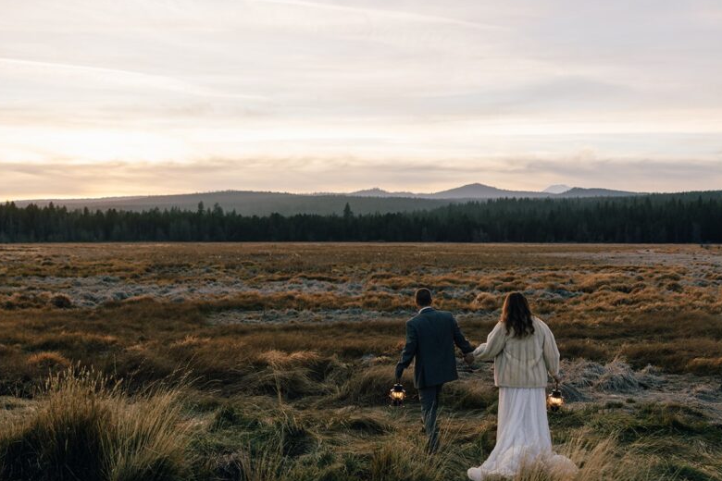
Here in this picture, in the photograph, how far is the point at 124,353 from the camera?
14433 mm

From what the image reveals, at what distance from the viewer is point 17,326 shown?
19.0m

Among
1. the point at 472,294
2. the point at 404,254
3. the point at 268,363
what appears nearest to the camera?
the point at 268,363

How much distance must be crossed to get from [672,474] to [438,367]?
2.74 m

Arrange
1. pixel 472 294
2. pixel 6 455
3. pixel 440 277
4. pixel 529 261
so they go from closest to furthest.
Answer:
pixel 6 455
pixel 472 294
pixel 440 277
pixel 529 261

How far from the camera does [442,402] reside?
11572 mm

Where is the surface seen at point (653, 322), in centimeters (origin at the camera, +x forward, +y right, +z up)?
(2087, 883, -247)

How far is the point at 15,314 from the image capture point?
21.9 meters

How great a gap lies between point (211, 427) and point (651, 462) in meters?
5.35

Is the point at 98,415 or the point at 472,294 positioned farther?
the point at 472,294

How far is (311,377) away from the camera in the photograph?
13224mm

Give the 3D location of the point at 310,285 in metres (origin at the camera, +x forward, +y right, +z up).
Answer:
(35.63, -2.56, -2.30)

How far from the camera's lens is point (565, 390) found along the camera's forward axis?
11804mm

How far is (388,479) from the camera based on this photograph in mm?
6509

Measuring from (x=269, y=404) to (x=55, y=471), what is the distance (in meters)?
4.96

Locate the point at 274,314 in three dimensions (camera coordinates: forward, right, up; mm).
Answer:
(24165, -2980, -2580)

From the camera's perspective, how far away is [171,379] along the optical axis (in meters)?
12.7

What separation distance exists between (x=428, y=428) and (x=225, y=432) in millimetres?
2553

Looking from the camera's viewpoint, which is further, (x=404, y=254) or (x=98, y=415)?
(x=404, y=254)

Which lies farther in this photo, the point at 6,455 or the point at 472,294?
the point at 472,294

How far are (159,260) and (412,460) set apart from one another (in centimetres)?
5388

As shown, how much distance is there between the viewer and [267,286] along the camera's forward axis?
35.1m

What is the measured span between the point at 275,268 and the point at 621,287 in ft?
77.7
